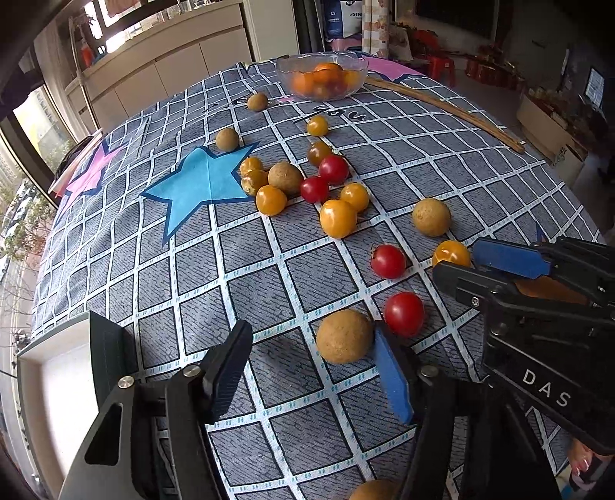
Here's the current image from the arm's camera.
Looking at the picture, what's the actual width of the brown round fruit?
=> 1.1 inches.
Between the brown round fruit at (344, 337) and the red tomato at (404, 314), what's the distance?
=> 1.3 inches.
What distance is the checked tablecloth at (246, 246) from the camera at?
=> 6.1 inches.
